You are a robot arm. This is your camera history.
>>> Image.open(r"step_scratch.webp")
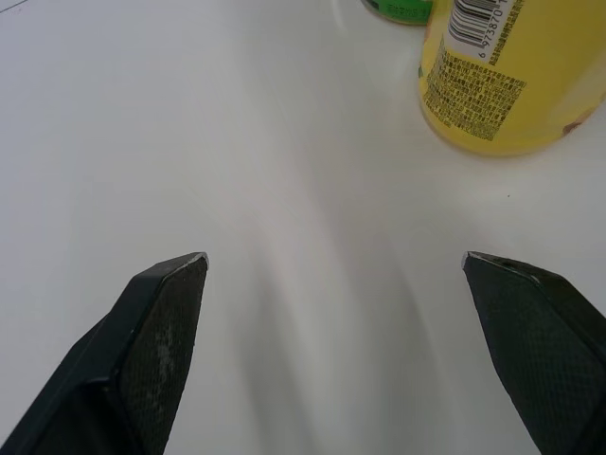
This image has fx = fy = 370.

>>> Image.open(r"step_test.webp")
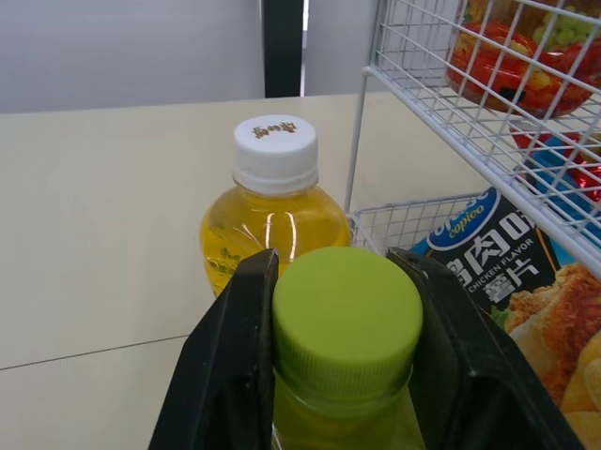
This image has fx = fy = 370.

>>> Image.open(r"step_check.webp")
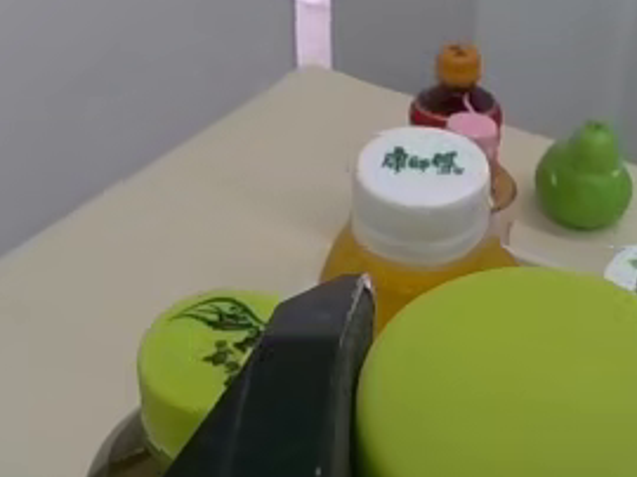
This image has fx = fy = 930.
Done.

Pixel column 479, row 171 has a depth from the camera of 0.20 metres.
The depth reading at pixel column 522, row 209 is 0.68 metres.
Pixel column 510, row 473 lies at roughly 0.07 metres from the camera.
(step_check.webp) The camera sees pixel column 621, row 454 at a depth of 0.07 metres.
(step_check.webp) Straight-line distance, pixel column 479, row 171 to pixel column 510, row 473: 0.14 metres.
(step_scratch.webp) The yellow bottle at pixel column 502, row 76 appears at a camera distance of 0.10 metres.
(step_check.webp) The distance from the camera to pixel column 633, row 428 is 0.07 metres.
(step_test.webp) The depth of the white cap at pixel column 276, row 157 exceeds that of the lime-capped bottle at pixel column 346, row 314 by 0.05 metres.
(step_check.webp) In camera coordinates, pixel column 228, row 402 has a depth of 0.07 metres.
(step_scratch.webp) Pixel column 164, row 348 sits 0.07 metres from the camera.
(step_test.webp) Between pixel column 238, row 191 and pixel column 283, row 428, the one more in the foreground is pixel column 283, row 428.
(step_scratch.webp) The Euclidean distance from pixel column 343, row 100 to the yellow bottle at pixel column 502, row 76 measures 0.07 metres.
